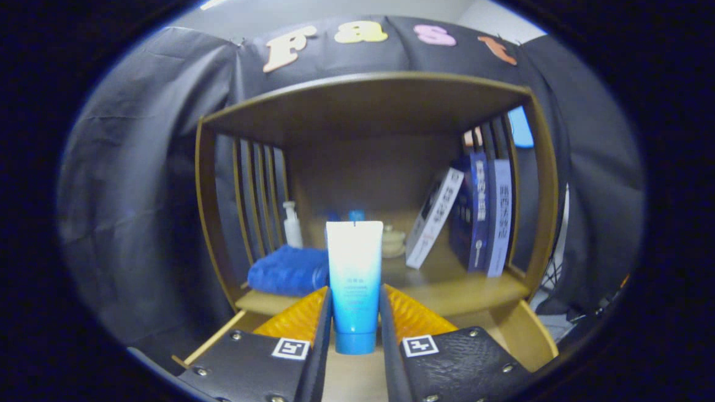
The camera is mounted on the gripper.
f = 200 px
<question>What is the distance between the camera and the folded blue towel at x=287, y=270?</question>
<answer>32.4 centimeters</answer>
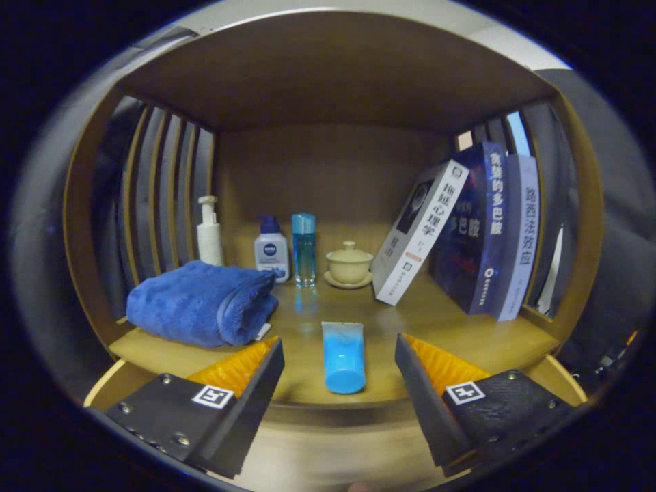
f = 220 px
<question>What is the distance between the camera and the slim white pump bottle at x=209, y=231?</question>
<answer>35.8 centimeters</answer>
